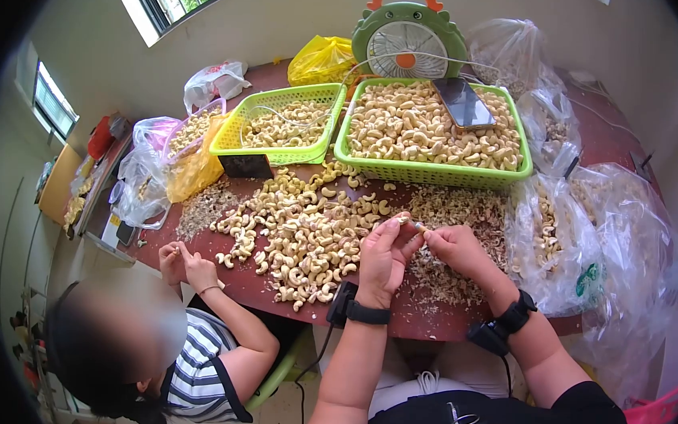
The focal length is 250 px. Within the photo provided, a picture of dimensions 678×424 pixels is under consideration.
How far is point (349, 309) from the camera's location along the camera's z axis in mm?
328

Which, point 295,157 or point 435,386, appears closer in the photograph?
point 435,386

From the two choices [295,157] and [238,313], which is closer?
[238,313]

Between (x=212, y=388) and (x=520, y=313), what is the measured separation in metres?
0.465

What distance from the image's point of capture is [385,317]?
32.1 cm

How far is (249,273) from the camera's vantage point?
457 millimetres

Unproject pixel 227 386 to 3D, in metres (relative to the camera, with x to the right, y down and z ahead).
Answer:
(-0.190, 0.282, 0.297)

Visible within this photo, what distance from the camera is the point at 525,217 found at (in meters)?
0.317

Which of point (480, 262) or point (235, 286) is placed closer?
point (480, 262)

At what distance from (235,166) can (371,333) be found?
566mm

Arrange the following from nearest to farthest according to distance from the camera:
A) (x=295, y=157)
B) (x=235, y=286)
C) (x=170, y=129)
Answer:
(x=235, y=286) < (x=295, y=157) < (x=170, y=129)

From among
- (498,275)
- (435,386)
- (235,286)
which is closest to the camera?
(498,275)

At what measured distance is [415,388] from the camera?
346 mm

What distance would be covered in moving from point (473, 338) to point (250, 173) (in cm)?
60.7

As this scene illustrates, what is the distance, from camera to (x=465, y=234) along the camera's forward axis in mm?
307

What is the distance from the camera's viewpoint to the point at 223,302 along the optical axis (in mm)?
387

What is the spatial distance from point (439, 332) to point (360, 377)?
14.0cm

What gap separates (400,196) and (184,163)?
62.6cm

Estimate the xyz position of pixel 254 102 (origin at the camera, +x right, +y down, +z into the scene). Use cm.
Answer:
(-25.8, -32.7, 65.8)

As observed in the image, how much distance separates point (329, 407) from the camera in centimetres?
26.6

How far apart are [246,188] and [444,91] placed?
0.544m

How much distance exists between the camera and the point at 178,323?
1.149 ft

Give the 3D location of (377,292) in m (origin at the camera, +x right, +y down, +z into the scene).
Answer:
(0.051, 0.109, 0.321)
